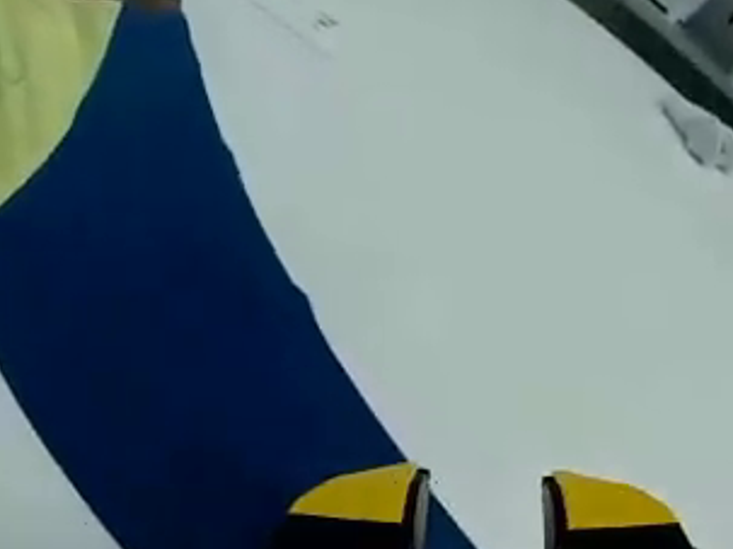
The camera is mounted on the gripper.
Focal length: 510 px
Camera distance of the blue sleeve at pixel <182, 337>, in centimeters? A rough figure will do. Number only.
Answer:
19
From where this photo was taken, how far away is the surface at <434, 97>, in centimeters? A rough figure will do. Number only.
Answer:
36
What distance is there between the surface at <555, 122> and the blue sleeve at pixel <182, 337>, in centimeters? A rough figure will do. Number only.
Answer:
37
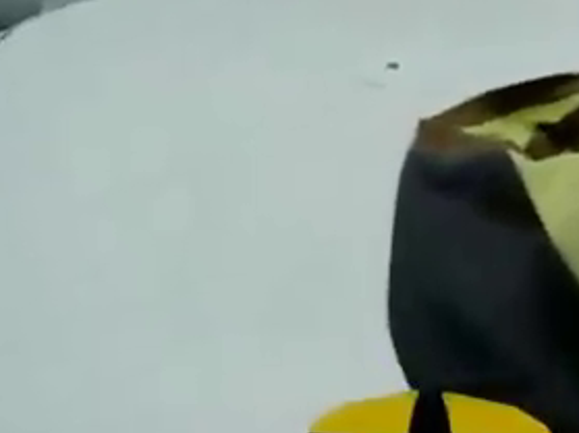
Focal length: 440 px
Camera distance of the surface at <148, 305>, in centimeters? A rough figure will do. Number only.
Answer:
17
From where this photo was taken, how far away is the white table at pixel <129, 179>, in centimeters? A rough figure will do. Number only.
Answer:
23
What distance is there between the white table at pixel <129, 179> and the surface at <393, 402>, in centimeters? A rough figure will do. Number only.
Answer:
18
